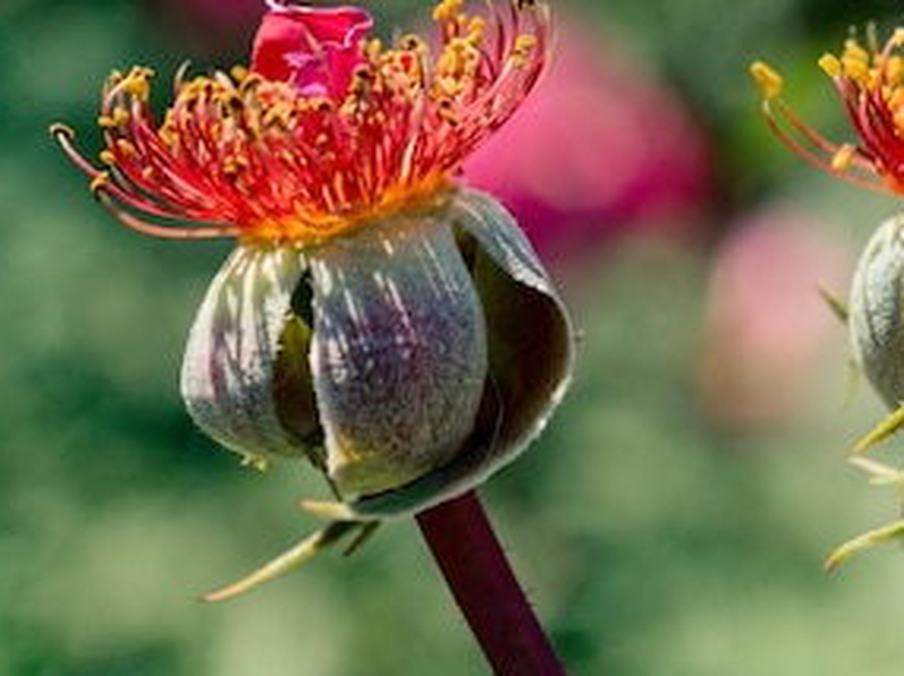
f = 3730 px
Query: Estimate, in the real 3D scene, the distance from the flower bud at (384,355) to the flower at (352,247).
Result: 0.8 cm
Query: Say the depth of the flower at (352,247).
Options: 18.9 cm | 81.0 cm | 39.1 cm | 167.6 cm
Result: 18.9 cm
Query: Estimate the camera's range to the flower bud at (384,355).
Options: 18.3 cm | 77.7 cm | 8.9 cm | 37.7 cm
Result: 18.3 cm
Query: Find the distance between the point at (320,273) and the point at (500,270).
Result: 0.9 cm
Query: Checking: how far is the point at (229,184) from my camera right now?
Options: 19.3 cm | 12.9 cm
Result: 19.3 cm
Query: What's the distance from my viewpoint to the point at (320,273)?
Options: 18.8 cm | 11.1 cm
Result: 18.8 cm
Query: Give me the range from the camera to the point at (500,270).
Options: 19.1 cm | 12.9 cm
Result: 19.1 cm
